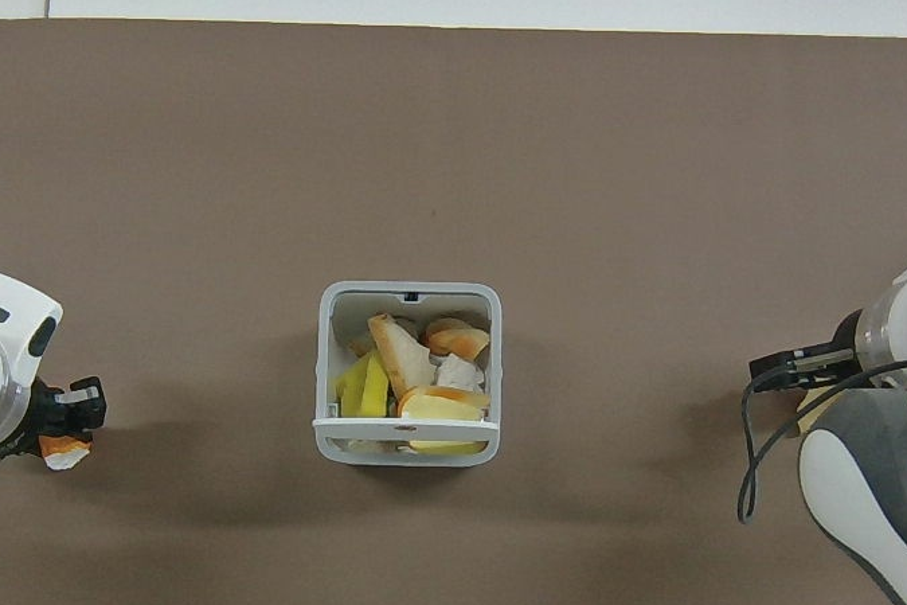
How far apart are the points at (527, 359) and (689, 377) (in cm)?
15.8
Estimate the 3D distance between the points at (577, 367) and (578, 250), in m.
0.115
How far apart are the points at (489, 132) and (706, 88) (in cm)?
22.3
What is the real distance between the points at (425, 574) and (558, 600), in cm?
12.6
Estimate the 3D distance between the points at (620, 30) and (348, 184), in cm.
31.9
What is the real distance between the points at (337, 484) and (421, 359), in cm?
14.3
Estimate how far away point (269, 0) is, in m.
0.933
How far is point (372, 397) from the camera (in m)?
0.815
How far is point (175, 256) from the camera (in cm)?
89.2
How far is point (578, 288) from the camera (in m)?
0.894
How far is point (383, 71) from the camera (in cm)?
92.4
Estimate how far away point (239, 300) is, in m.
0.891
